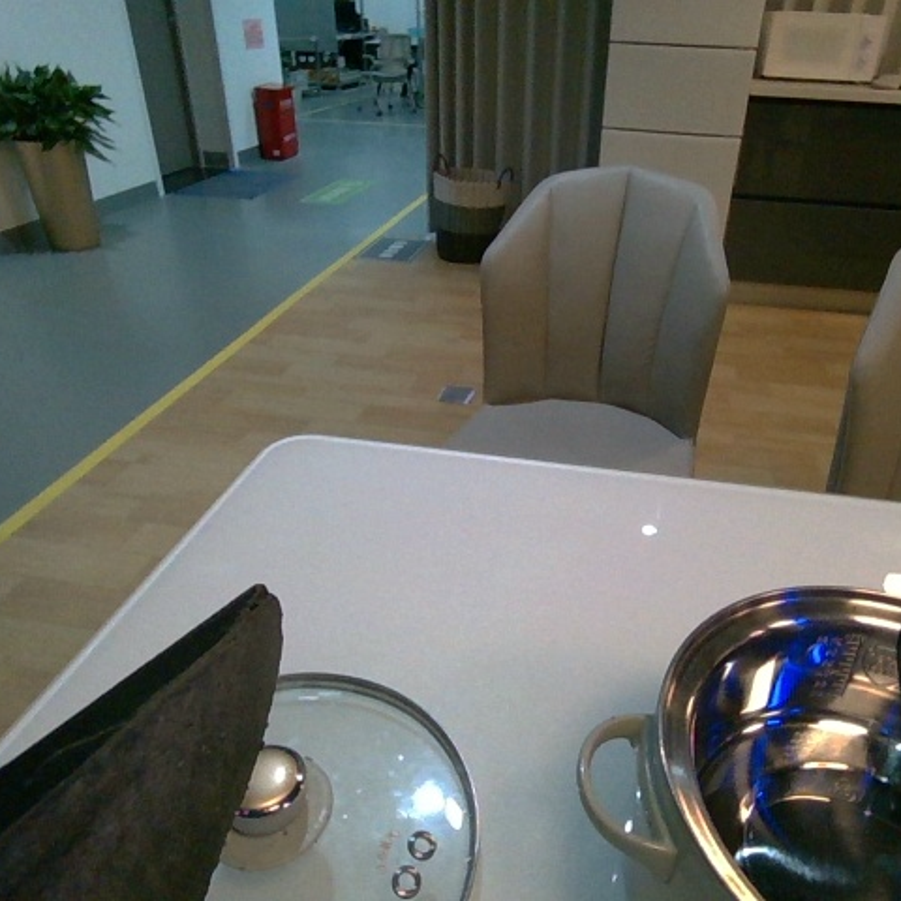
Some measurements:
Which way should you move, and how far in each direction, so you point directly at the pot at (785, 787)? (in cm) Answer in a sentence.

To center the pot at (785, 787) on the tool axis, the gripper moves 14.3 cm to the right and 30.3 cm down.

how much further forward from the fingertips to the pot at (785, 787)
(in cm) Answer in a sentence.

To be level with the pot at (785, 787), the gripper must still advance 19.6 cm.

